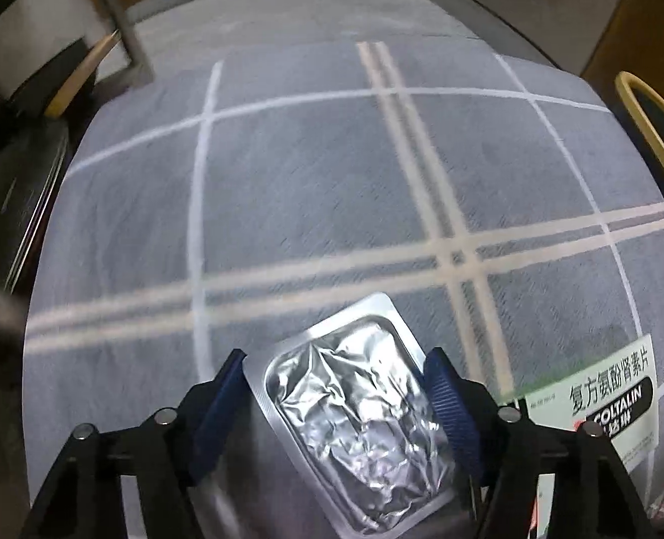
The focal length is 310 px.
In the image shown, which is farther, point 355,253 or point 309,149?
point 309,149

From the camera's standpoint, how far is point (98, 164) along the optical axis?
0.17 metres

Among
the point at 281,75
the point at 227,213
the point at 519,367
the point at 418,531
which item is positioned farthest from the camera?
the point at 281,75

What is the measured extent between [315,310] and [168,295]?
2.85 inches

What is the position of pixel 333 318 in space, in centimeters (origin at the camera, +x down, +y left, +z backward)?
(2.1, 0.0, -13.0)

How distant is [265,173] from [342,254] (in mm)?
63

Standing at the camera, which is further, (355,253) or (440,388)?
(355,253)

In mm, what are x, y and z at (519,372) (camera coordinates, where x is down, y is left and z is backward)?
(48, -89, -120)

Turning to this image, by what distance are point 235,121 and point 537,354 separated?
21.8 cm

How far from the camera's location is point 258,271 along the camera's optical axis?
0.455 ft

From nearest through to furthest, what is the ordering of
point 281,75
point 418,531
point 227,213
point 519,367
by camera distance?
point 418,531 < point 519,367 < point 227,213 < point 281,75

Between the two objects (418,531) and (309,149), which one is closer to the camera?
(418,531)

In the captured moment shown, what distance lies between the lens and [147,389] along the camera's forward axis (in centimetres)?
11.7

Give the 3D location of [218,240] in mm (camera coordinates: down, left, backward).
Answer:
(-15, 56, -144)

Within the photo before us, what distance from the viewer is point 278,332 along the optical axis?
128mm

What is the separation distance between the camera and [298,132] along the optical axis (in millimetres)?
169

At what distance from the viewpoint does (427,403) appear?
4.54 inches

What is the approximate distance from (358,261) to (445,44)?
23.4 cm

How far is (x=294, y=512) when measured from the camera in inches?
3.87

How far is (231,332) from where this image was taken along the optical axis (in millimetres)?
128

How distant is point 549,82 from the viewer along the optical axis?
0.667 ft

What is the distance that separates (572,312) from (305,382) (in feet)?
0.47
